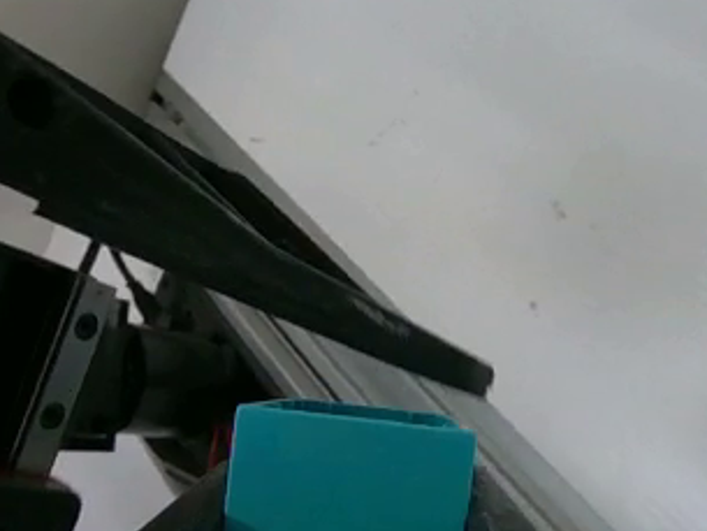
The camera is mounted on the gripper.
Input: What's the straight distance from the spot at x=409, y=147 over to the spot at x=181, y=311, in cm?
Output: 19.7 centimeters
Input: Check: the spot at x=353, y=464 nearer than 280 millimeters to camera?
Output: Yes
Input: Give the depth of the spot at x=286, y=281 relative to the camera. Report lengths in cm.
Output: 14.3 centimeters
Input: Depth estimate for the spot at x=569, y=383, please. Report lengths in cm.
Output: 35.7 centimeters
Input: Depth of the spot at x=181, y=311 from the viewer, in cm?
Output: 57.3 centimeters
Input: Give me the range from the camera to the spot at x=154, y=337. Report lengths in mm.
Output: 499 millimeters
